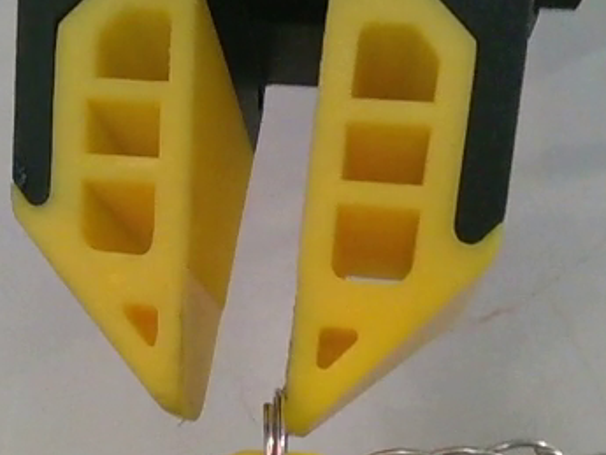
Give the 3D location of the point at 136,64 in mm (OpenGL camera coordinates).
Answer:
(-25, 24, -103)

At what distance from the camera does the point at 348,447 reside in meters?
0.276

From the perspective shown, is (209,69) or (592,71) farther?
(592,71)

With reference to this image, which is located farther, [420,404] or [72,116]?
[420,404]

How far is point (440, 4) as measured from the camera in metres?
0.090

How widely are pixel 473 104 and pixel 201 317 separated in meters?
0.050

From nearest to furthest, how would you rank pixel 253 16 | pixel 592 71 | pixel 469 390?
pixel 253 16, pixel 469 390, pixel 592 71

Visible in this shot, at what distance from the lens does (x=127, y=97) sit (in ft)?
0.311

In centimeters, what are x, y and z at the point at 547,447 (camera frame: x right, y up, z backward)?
(8.9, -8.0, -25.6)

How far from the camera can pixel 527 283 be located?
0.290m

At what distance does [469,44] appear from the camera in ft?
0.293

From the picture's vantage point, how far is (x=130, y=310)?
0.096 metres

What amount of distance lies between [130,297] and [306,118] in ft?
0.926

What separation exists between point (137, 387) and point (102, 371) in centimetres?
2.1

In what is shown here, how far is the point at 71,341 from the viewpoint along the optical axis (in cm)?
33.5

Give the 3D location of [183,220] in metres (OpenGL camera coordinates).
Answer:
(-0.017, 0.001, -0.095)

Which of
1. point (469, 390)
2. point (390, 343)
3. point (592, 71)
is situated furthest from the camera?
point (592, 71)

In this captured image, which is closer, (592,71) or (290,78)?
(290,78)

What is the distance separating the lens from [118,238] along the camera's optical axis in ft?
0.342

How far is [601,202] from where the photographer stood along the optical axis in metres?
0.300

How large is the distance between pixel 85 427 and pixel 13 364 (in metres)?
0.058

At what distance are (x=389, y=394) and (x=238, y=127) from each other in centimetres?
18.3
